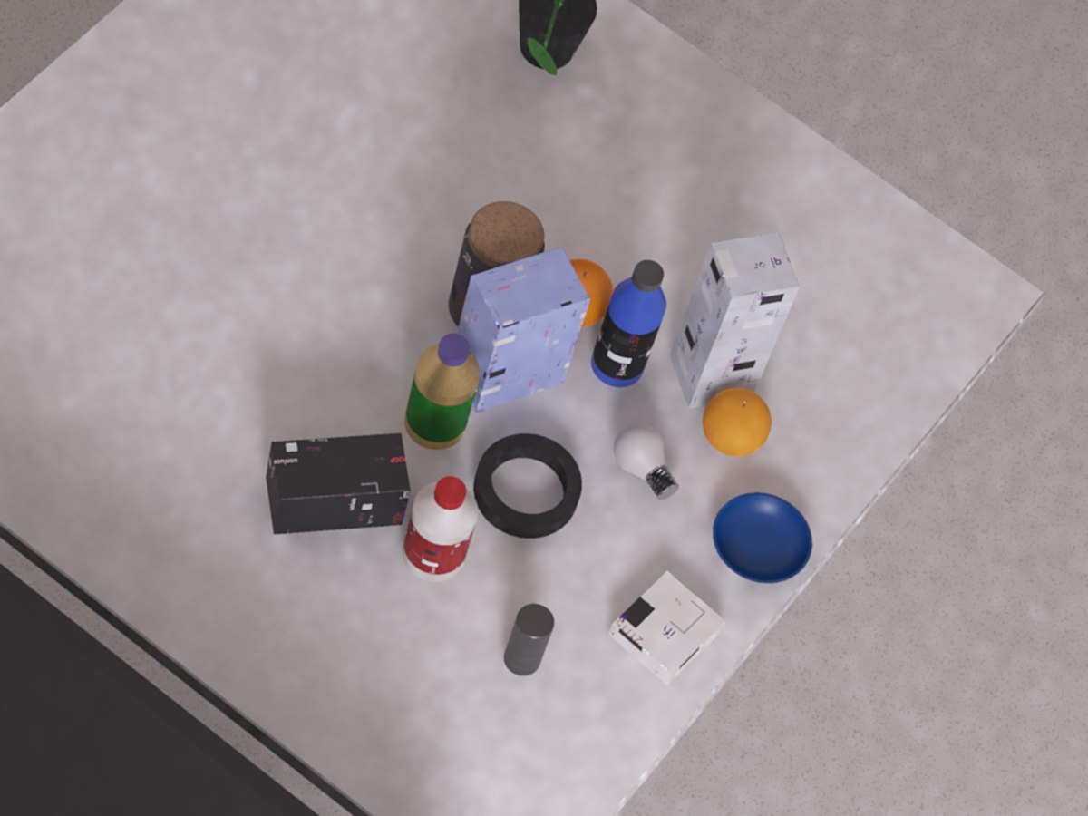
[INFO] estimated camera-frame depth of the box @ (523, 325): 2.96 metres
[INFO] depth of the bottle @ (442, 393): 2.96 metres
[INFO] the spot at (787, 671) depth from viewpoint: 4.00 metres
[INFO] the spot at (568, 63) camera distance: 3.32 metres
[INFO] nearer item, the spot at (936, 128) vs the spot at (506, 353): the spot at (506, 353)
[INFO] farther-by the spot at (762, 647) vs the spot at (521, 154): 0.77 metres
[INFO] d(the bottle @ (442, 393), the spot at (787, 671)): 1.18 metres
